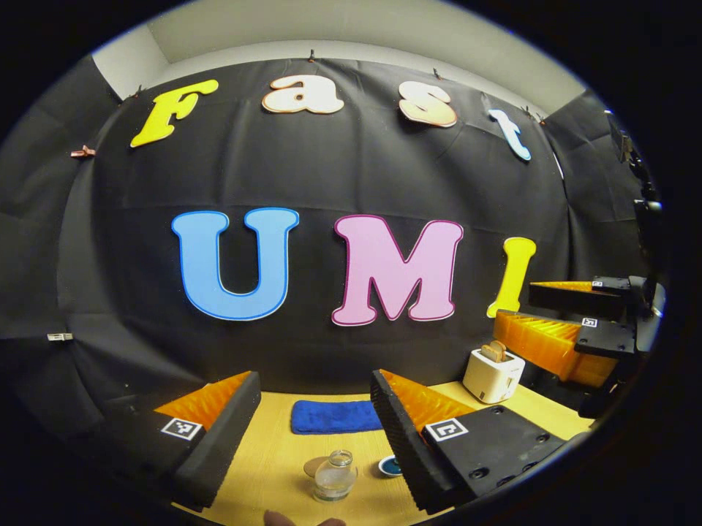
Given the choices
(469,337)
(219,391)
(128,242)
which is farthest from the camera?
(469,337)

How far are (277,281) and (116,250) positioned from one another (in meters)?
0.530

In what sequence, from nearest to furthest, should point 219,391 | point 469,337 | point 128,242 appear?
point 219,391, point 128,242, point 469,337

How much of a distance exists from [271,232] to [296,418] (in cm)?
55.9

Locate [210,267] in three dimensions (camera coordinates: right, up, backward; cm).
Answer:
(-33.1, -1.2, -48.5)

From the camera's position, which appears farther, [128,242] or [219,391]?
[128,242]

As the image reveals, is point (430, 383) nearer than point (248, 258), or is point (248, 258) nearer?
point (248, 258)

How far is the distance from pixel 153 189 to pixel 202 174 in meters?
0.163

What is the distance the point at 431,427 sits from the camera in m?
0.067

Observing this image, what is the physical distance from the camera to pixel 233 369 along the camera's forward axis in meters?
0.543

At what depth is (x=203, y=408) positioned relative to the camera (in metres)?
0.075

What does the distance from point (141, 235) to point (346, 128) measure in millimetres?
655

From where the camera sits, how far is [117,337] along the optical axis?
1.387 feet

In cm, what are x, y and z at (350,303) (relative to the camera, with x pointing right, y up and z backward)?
(0.1, -11.1, -55.5)

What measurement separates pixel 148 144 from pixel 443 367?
1.241m

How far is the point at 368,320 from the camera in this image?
56.9 centimetres

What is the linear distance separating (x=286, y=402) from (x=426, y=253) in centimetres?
63.3

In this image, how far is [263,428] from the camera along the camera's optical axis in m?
0.435

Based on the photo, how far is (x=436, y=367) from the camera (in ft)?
2.153

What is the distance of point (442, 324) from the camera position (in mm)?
627

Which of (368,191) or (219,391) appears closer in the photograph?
(219,391)

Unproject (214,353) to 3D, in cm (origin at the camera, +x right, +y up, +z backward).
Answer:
(-36.9, -29.0, -52.4)

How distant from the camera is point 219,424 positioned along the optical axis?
2.55 inches
